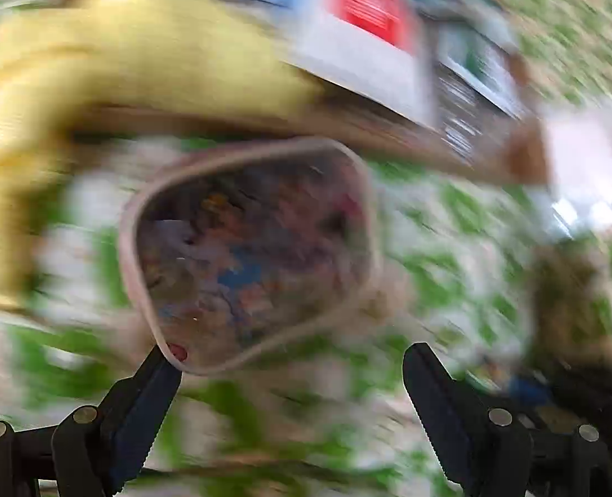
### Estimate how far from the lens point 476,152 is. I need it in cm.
It's roughly 20.2 cm from the lens.

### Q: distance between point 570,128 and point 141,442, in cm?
Best guess: 34.6 cm.

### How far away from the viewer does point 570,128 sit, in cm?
It's 21.9 cm away.

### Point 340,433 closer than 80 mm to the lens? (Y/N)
N

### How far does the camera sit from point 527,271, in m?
Maybe 0.228 m.

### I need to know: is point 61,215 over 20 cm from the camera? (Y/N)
N

